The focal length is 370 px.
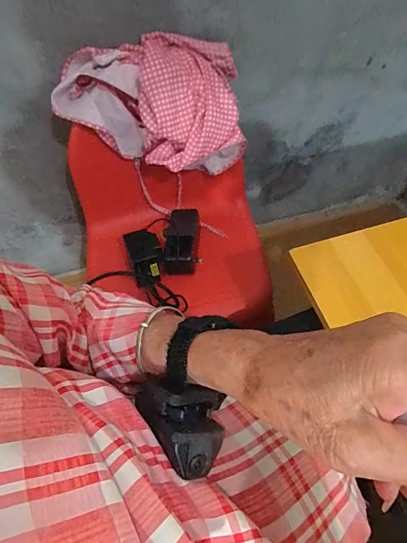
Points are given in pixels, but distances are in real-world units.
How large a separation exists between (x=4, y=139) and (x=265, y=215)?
2.327 feet

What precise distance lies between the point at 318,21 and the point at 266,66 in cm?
11.3

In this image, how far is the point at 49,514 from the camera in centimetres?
14.1

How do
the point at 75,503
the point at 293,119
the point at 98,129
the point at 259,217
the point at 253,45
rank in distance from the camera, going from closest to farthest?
the point at 75,503 → the point at 98,129 → the point at 253,45 → the point at 293,119 → the point at 259,217

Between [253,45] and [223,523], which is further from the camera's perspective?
[253,45]

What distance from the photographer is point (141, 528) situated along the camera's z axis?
0.549 feet

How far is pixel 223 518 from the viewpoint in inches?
7.79

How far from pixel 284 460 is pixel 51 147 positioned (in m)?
0.72

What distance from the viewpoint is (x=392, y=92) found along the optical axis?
831 mm

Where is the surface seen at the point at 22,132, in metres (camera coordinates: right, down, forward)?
(-0.348, -0.268, 0.705)

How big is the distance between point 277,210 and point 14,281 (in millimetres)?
955

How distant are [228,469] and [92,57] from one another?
61.5cm

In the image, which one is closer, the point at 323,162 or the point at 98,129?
the point at 98,129

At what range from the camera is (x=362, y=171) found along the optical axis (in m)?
1.03

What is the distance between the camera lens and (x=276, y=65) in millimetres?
729

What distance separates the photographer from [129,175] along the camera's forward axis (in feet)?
2.30

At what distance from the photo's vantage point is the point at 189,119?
1.999 feet

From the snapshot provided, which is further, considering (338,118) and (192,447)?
(338,118)

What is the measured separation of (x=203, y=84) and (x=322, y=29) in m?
0.28

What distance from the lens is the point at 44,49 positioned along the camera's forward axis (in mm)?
643

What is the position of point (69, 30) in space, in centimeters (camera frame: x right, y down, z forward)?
(-22.6, -40.7, 61.8)

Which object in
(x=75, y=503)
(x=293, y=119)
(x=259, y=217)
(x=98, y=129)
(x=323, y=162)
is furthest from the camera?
(x=259, y=217)

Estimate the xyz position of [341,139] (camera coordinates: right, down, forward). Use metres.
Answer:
(0.347, -0.331, 0.921)
